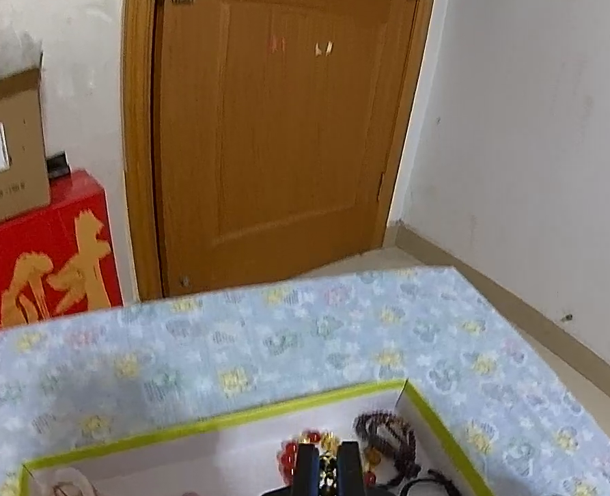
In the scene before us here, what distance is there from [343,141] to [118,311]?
3.199ft

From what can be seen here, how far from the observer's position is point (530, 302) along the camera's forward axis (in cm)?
123.2

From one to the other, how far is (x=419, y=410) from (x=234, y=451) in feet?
0.441

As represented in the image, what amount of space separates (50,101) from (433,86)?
1160 millimetres

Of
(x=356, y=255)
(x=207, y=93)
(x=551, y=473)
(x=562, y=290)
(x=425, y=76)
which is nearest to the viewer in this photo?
(x=551, y=473)

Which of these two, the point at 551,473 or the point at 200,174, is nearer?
the point at 551,473

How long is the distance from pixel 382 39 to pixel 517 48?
0.407m

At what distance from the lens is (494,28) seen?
1.103 meters

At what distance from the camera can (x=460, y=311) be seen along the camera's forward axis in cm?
42.9

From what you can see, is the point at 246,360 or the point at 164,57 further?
the point at 164,57

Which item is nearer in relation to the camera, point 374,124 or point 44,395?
point 44,395

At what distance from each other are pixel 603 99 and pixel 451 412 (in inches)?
42.73

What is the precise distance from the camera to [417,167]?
1.482 metres

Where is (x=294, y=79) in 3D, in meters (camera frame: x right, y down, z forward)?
(-0.031, -0.431, 1.008)

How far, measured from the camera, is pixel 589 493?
23.5 cm

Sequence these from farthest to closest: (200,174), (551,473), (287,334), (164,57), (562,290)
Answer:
1. (562,290)
2. (200,174)
3. (164,57)
4. (287,334)
5. (551,473)

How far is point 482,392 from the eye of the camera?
32.8 centimetres

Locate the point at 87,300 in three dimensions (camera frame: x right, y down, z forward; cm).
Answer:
(-43.3, 8.4, 75.6)

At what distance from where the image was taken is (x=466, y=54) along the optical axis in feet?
3.973

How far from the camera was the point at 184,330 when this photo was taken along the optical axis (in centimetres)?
36.1

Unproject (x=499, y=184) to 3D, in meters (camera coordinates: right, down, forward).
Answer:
(0.611, -0.230, 1.239)

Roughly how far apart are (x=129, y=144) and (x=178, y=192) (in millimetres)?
172

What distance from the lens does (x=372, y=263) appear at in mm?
1502
